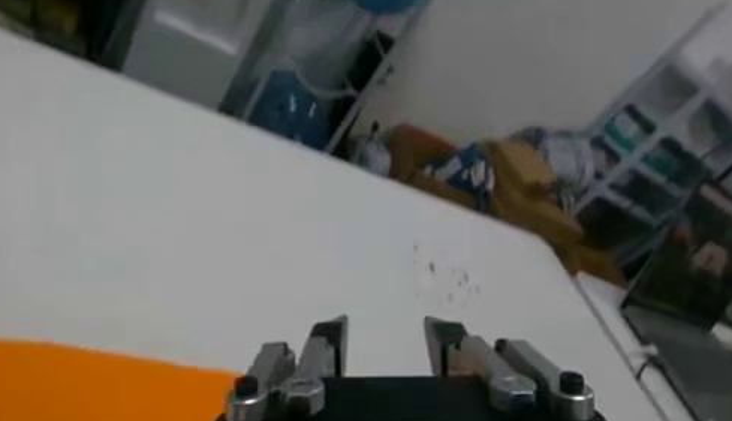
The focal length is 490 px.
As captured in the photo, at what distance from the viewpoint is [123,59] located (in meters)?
1.45

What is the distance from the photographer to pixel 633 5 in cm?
209.2

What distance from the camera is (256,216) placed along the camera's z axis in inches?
17.10

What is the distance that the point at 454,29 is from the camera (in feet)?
6.60

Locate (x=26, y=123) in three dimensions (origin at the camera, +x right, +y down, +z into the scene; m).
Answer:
(-0.250, -0.064, 0.361)

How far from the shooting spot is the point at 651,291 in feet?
2.60

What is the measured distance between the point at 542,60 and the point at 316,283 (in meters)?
2.10

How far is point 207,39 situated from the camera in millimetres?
1461

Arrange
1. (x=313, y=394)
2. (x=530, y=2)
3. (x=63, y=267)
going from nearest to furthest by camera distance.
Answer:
1. (x=313, y=394)
2. (x=63, y=267)
3. (x=530, y=2)

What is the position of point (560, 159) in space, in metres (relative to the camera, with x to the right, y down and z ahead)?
(0.932, -0.243, 2.344)

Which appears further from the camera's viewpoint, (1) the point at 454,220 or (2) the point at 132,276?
(1) the point at 454,220

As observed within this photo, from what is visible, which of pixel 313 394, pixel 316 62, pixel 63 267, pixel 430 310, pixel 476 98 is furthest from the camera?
pixel 476 98

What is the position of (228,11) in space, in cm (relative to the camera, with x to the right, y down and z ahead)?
(-40.0, -57.8, 143.1)

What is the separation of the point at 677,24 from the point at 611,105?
0.44 m

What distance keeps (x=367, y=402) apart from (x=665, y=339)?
0.76 meters

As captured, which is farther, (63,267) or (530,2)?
(530,2)

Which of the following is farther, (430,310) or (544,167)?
(544,167)

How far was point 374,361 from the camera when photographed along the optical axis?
39.5 centimetres

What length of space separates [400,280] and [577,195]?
91.51 inches

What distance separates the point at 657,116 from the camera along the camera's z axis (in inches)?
95.86

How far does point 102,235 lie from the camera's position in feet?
1.09

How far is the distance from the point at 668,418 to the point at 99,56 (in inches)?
68.46

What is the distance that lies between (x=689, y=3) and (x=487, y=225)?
212.9 cm
